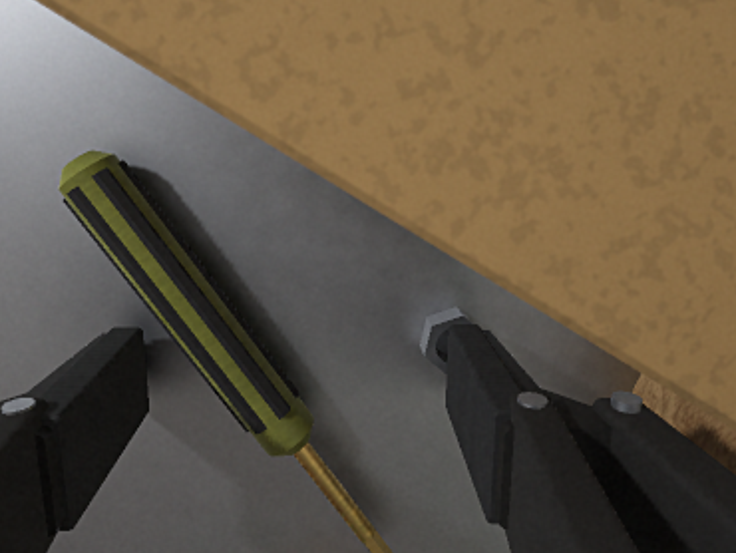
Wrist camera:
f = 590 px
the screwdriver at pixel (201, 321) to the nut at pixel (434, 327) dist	5.1cm
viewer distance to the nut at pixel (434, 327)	13.4cm
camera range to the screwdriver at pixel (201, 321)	12.3cm
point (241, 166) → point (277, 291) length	3.0cm
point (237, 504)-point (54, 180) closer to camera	Point (54, 180)
